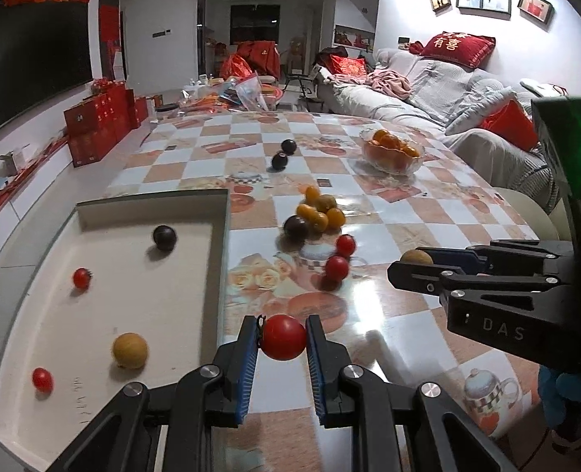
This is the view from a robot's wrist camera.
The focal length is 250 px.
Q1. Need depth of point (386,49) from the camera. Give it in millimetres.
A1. 2203 millimetres

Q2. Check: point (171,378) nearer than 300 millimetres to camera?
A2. yes

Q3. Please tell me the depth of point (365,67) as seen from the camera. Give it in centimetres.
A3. 237.3 centimetres

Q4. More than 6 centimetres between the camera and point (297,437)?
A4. yes

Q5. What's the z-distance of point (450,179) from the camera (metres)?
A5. 0.444 metres

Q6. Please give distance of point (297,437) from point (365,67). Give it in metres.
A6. 3.183 metres

